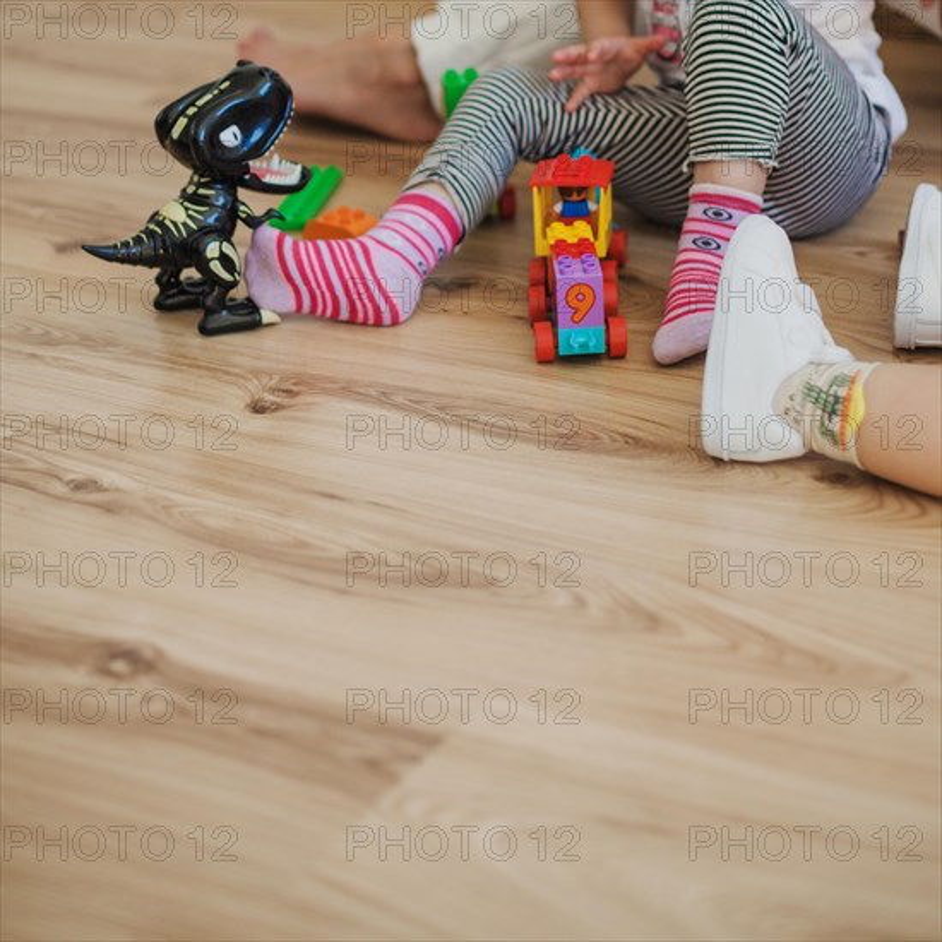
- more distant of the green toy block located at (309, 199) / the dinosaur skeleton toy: the green toy block
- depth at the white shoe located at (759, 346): 1.22 metres
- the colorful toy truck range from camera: 1.31 metres
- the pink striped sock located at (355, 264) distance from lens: 1.35 metres
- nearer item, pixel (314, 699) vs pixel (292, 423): pixel (314, 699)
